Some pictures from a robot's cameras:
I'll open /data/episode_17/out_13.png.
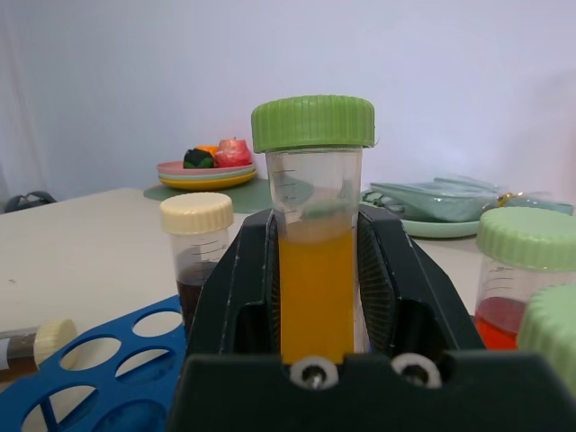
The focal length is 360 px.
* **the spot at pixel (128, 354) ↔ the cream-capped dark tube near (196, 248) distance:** 2.4 in
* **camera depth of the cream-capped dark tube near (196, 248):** 5.9 in
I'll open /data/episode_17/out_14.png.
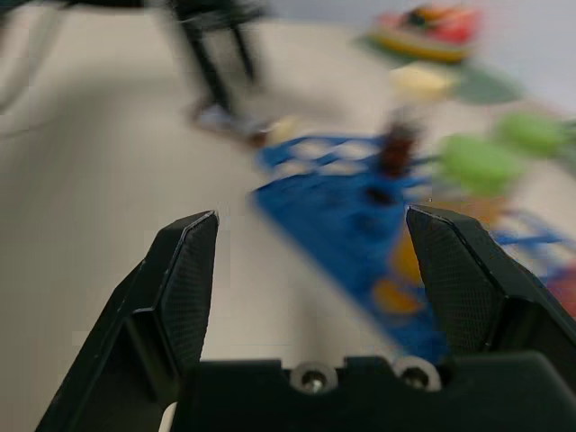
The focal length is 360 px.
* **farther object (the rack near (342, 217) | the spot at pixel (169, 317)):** the rack near (342, 217)
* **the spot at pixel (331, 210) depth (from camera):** 9.5 in
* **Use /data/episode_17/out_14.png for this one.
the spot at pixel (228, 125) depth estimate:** 12.8 in
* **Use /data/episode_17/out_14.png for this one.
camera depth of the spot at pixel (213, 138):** 13.1 in
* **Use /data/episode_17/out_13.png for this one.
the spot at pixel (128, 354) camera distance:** 6.3 in
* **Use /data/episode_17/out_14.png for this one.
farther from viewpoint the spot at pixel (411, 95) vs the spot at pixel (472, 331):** the spot at pixel (411, 95)
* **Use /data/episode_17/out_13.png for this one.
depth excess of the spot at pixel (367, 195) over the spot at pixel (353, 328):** 16.7 in
